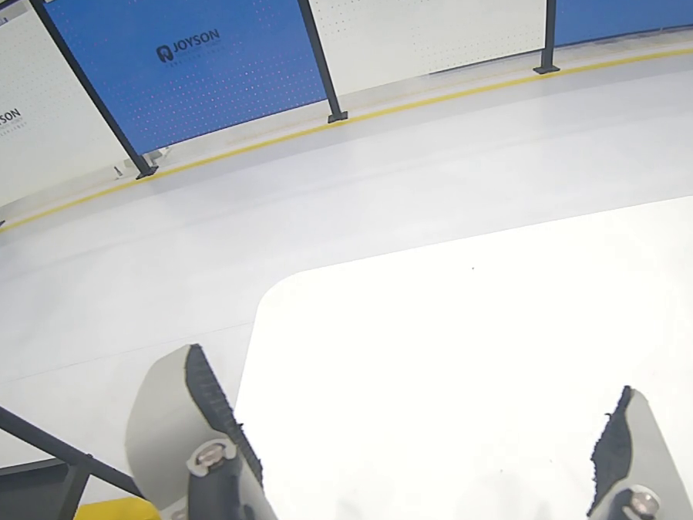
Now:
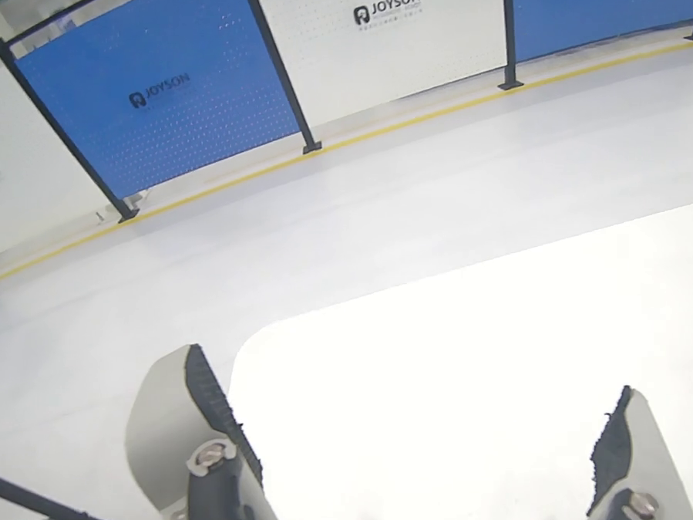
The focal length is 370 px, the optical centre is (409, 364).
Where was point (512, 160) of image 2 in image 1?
[542, 146]
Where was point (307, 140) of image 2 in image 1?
[334, 109]
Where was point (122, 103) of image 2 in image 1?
[148, 56]
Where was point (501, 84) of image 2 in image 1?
[537, 67]
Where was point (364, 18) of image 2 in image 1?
out of view
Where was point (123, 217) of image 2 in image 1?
[142, 173]
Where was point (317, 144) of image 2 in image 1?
[344, 114]
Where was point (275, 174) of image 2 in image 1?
[298, 141]
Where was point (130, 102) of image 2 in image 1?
[157, 55]
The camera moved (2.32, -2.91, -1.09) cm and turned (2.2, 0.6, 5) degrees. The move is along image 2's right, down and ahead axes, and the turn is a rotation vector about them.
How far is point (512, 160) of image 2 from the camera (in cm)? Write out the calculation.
Match in image 1: (542, 146)
Lens distortion: small
With the camera's turn undone = (542, 146) rotated by (-2.2, -0.6, -5) degrees = (516, 155)
Disparity in y = 155 - 160 = -5 px, too small to triangulate
Depth ≈ 184.2 cm
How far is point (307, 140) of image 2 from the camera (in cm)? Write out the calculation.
Match in image 1: (334, 109)
Lens distortion: small
With the camera's turn undone = (334, 109) rotated by (-2.2, -0.6, -5) degrees = (311, 136)
Disparity in x = 311 - 307 = 4 px, too small to triangulate
Depth ≈ 242.0 cm
